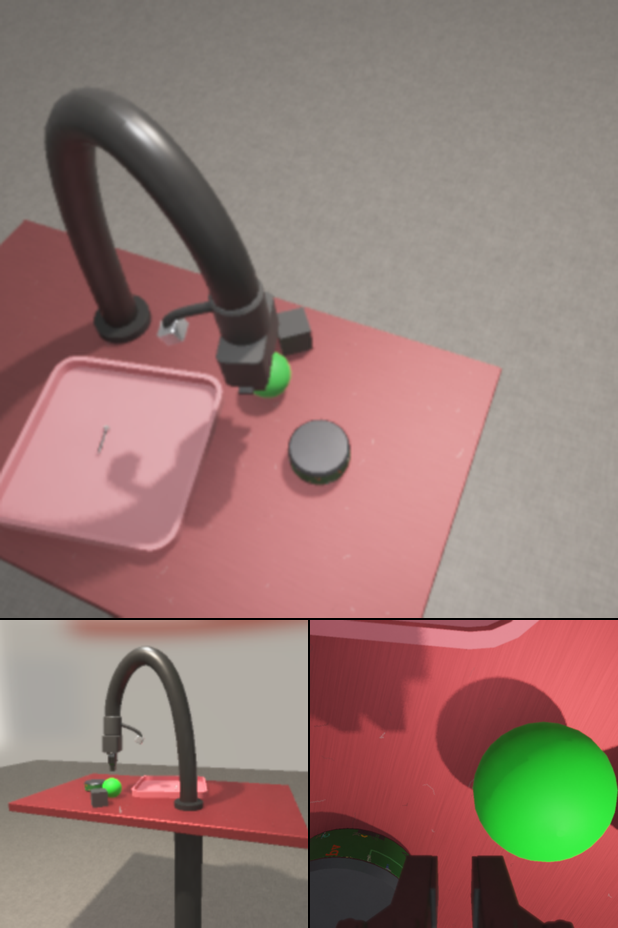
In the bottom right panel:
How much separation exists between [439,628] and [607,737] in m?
0.110

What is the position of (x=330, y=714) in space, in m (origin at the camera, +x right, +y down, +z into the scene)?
(-0.071, -0.032, 0.188)

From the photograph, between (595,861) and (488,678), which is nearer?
(488,678)

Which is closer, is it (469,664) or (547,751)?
(547,751)

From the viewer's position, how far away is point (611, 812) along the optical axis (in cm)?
15.6

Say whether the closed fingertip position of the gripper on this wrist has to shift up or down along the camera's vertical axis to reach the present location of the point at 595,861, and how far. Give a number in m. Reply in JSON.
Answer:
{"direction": "down", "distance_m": 0.022}

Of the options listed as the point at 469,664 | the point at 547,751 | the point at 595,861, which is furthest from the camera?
the point at 595,861

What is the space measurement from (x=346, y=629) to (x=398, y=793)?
9.7 centimetres

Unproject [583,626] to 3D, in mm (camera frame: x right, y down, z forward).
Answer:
(57, -70, 173)

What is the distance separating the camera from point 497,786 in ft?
0.499

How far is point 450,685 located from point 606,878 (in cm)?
17.1

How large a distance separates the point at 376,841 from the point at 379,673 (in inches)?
3.84

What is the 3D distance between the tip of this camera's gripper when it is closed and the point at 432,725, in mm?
92

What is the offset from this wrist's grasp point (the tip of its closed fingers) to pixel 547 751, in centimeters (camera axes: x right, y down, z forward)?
(3.7, -4.5, 2.1)

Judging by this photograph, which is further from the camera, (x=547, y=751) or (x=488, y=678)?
(x=488, y=678)

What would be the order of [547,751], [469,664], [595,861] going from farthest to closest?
[595,861] > [469,664] > [547,751]

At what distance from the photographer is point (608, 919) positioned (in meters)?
0.269

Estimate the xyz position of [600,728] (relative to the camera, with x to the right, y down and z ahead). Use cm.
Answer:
(7.4, -2.5, 19.8)

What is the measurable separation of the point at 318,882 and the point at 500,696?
14.2cm

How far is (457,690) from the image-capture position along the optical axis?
7.27 inches

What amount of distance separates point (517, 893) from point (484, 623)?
0.179 m

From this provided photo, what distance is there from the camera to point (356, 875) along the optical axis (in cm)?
19.4

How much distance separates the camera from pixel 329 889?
199 mm

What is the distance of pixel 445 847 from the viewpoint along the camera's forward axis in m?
0.232

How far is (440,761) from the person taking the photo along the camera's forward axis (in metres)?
0.203

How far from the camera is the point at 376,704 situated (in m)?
0.186
